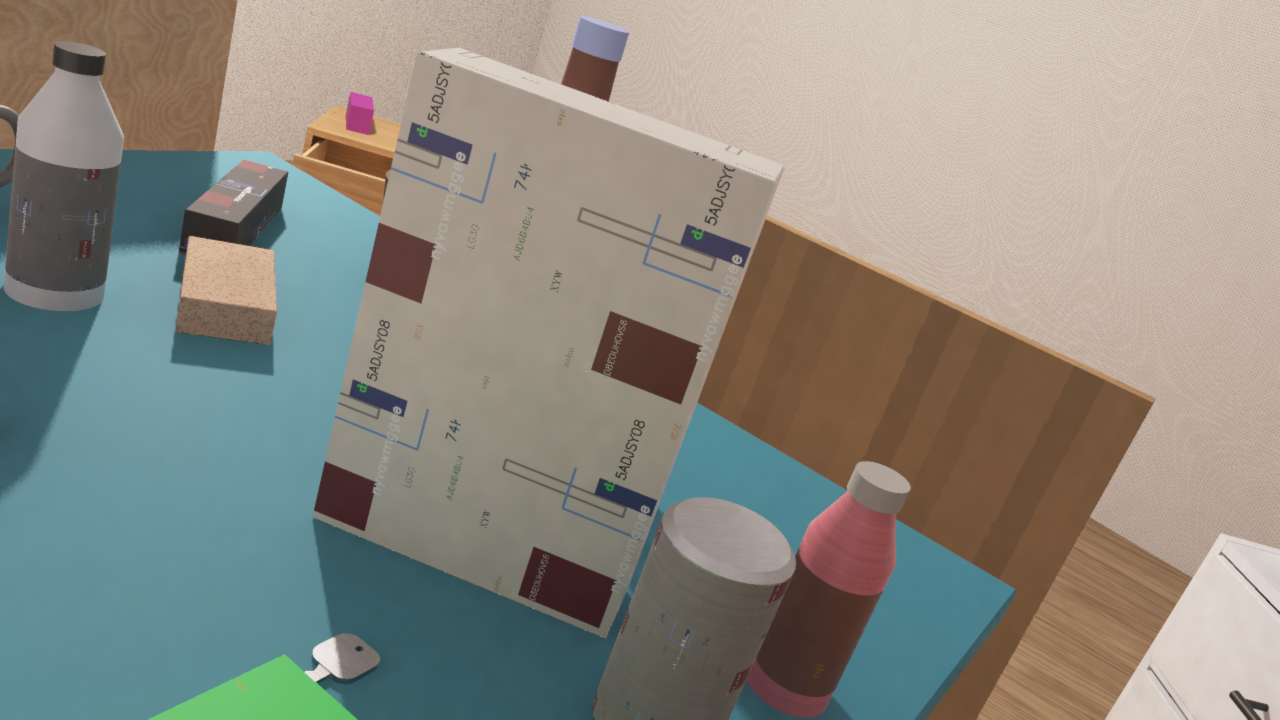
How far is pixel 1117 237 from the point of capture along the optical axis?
3279mm

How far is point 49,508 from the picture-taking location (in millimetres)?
542

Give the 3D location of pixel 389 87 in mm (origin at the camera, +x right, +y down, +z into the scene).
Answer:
(-1046, -1138, 4365)

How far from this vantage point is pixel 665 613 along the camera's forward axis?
47.5 centimetres

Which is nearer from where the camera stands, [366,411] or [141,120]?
[366,411]

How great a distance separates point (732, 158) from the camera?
0.505 metres

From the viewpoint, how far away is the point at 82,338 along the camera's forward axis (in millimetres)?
702

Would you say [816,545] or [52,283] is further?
[52,283]

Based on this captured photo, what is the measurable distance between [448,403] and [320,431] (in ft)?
0.562

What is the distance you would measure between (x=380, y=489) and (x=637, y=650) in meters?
0.185

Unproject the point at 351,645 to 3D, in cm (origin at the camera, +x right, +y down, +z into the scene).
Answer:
(-14.2, 14.1, 51.5)

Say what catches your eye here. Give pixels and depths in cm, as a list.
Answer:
- box (535, 332): 53.5 cm
- key (343, 660): 50.4 cm

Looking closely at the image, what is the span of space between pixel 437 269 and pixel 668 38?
403.5cm

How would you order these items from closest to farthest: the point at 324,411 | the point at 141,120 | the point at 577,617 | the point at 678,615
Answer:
the point at 678,615 < the point at 577,617 < the point at 324,411 < the point at 141,120

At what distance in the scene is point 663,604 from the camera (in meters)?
0.476

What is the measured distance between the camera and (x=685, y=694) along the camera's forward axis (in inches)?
19.02

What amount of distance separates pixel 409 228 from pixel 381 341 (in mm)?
65

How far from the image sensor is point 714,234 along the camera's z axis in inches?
19.64
